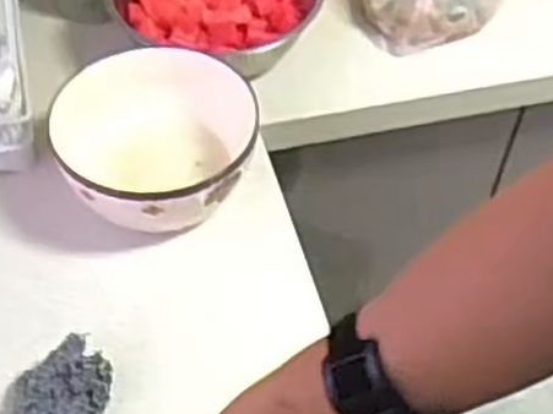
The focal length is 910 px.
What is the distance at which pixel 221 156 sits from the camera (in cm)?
92.6

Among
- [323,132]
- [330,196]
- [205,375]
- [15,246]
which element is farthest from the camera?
[330,196]

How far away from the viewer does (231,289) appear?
2.827 ft

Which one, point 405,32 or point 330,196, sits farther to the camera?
point 330,196

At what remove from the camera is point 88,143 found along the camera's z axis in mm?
925

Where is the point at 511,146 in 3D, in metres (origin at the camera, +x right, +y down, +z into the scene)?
(0.297, -0.077, 1.188)

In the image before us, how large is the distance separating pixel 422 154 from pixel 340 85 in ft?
0.630

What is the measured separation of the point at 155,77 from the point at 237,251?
19.5 centimetres

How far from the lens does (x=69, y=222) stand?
2.924 ft

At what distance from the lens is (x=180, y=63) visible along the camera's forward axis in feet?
2.987

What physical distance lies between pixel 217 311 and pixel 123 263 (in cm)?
10.8

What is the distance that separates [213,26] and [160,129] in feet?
0.610

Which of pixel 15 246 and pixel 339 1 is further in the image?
pixel 339 1

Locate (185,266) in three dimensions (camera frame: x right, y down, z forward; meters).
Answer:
(-0.089, 0.058, 0.879)

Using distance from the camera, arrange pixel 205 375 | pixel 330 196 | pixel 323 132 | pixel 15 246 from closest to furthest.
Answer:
pixel 205 375, pixel 15 246, pixel 323 132, pixel 330 196

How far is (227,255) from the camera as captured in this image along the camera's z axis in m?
0.890

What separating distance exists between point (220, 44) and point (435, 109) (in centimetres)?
25.5

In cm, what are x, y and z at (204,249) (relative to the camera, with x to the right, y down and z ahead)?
(-7.2, 4.2, 89.2)

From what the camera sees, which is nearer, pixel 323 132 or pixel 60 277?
pixel 60 277

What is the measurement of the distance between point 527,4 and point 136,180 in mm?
535

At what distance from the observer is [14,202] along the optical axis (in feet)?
2.977

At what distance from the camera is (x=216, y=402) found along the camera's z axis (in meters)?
0.776

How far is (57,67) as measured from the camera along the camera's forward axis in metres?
1.136
